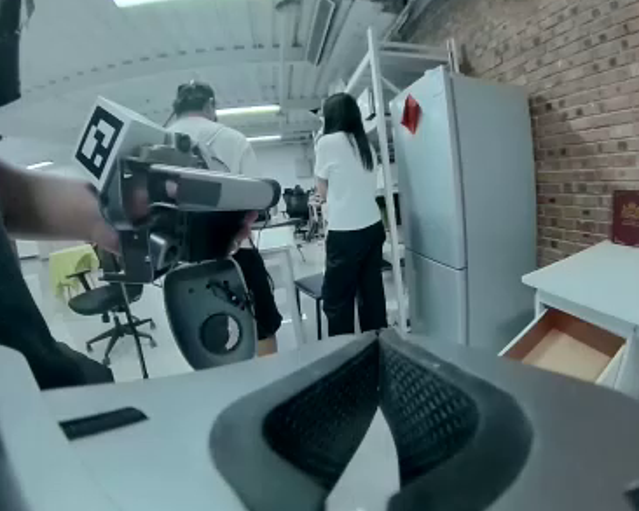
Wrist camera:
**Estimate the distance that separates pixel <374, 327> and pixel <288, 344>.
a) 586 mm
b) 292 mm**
a)

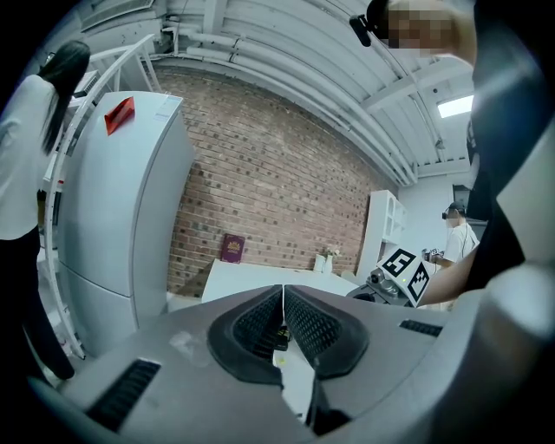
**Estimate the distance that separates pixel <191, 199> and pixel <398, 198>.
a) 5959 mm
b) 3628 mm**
b)

